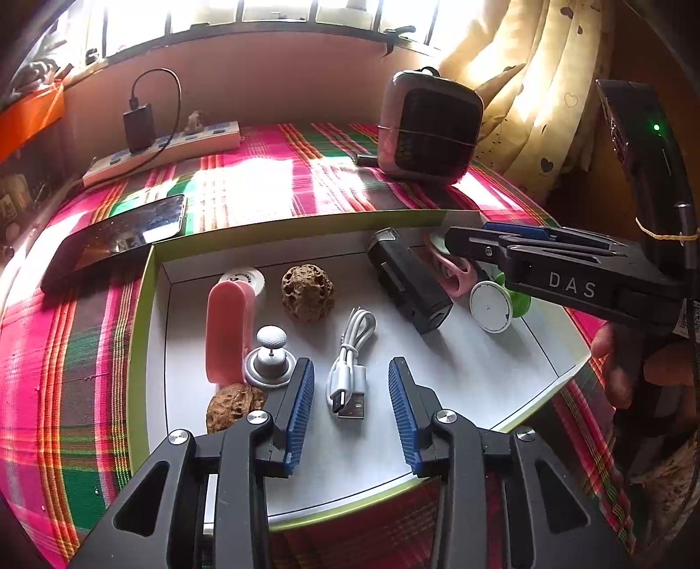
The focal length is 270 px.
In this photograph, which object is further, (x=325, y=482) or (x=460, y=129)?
(x=460, y=129)

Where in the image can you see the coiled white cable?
(350, 367)

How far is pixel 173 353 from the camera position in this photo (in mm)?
121

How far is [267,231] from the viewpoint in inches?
5.96

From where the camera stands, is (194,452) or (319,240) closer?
(194,452)

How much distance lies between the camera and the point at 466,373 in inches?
5.61

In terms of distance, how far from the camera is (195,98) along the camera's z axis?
33.2 centimetres

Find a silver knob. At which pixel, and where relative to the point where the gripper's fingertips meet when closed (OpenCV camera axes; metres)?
[270, 360], offset (-0.033, -0.008, -0.022)

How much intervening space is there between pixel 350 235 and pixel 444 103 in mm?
195

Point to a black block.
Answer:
(409, 282)

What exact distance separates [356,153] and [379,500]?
377 millimetres

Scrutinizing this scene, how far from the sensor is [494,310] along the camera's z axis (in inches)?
5.95

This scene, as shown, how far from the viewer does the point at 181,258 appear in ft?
0.459

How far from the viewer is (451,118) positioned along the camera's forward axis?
0.230 m

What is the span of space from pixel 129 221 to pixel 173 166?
0.477ft

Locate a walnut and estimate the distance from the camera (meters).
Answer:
(233, 404), 0.091 meters

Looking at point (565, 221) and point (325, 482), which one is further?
point (565, 221)

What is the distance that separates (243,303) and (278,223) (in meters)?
0.063

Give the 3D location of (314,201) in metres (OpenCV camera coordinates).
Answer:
(-0.032, -0.087, 0.232)

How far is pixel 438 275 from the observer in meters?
0.187

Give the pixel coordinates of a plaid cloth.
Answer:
(65,350)

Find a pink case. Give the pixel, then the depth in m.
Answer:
[230, 328], 0.106 m

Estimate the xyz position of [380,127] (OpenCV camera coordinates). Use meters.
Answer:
(0.034, -0.187, 0.253)
